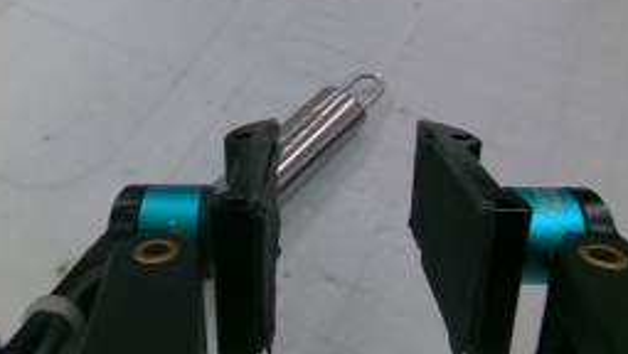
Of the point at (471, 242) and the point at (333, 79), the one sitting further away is the point at (333, 79).
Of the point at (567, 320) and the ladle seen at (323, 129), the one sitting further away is the ladle seen at (323, 129).
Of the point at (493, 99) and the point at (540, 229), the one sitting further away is the point at (493, 99).
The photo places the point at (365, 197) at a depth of 19.9 centimeters.
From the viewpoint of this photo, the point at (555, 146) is 21.6 centimeters away.
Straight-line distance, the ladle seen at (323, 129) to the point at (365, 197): 3.0 centimeters.
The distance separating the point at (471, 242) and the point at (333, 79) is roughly 16.0 centimeters.
